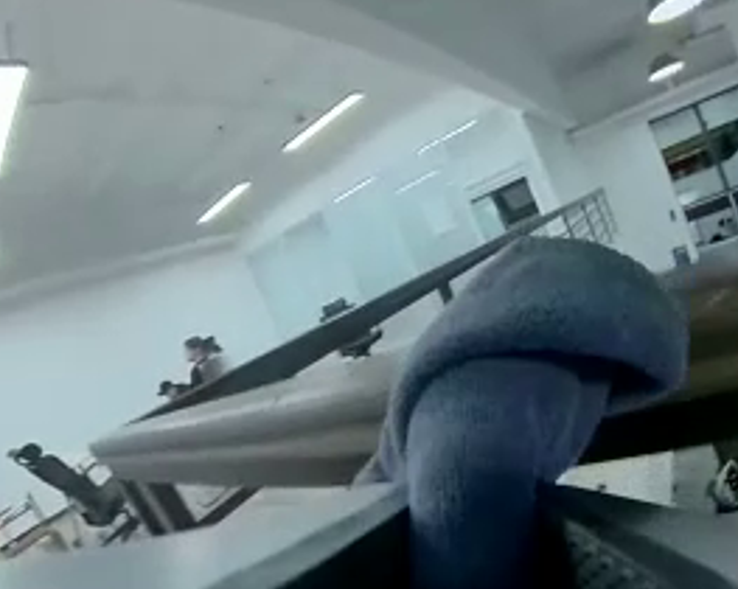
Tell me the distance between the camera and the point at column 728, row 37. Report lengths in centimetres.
~414cm

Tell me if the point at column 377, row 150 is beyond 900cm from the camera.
no

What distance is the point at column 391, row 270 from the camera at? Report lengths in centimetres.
~611cm

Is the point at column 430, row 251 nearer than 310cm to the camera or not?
no

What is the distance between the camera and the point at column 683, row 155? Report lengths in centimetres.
~602cm

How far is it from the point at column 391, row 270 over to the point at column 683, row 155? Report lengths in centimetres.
~569cm

